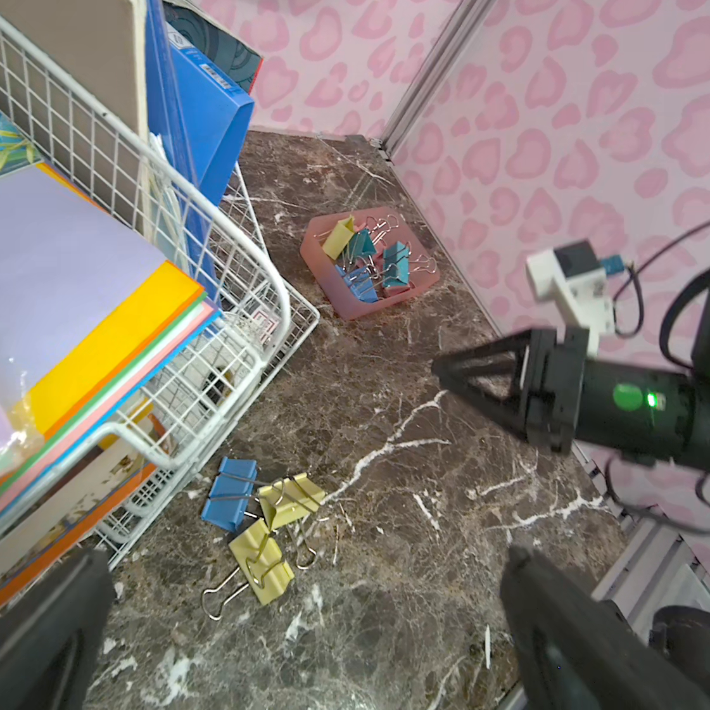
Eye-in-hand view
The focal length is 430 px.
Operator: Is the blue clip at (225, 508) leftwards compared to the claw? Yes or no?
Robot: Yes
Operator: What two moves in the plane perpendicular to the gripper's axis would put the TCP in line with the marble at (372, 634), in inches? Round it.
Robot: To line the gripper up with the marble at (372, 634) in its own frame, it should move 2 inches to the right and 11 inches down.
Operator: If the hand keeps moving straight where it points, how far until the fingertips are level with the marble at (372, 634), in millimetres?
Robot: Roughly 146 millimetres.
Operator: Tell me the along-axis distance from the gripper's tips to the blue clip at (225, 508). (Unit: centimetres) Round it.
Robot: Close to 18 centimetres.
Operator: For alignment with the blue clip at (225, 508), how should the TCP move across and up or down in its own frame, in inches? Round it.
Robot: You'd move 3 inches to the left and 7 inches down.
